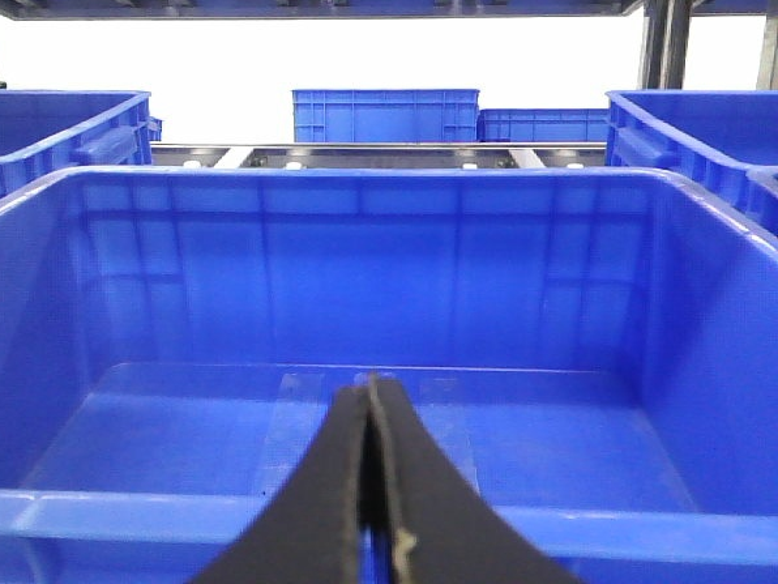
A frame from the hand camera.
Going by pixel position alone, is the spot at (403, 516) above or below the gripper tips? below
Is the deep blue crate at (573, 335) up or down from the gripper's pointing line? down
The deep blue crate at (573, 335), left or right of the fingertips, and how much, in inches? 6.2 in to the right
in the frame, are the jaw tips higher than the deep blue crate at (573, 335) no
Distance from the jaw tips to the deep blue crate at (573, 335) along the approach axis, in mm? 336 mm
